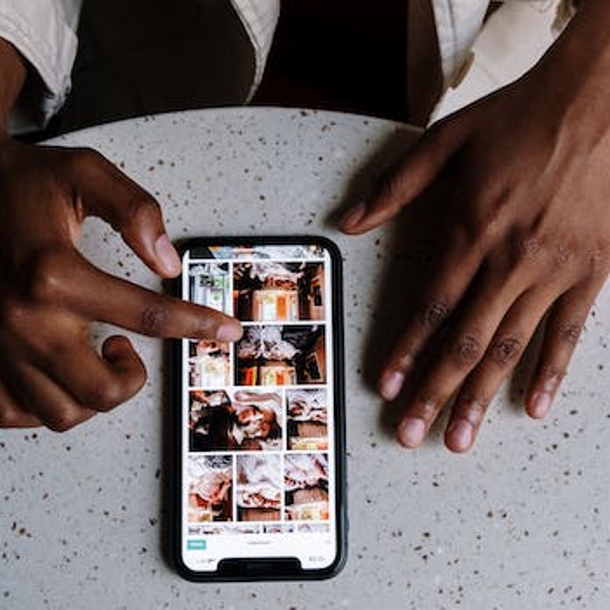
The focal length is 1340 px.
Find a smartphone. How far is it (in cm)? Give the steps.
Pixel: (261, 414)
Endpoints: (258, 577), (265, 237)
Apparent span = √((265 - 258)² + (577 - 237)²) = 340 px
True span ≈ 15.3 cm
Depth = focal length · true span / apparent span = 1340 · 15.3 / 340 = 60.3 cm
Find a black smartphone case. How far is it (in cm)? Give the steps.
Pixel: (176, 440)
Endpoints: (249, 579), (270, 238)
Apparent span = √((270 - 249)² + (579 - 238)²) = 342 px
True span ≈ 15.0 cm
Depth = focal length · true span / apparent span = 1340 · 15.0 / 342 = 58.8 cm
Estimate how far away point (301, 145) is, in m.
0.62
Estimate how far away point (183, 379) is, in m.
0.60
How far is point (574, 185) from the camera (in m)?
0.60
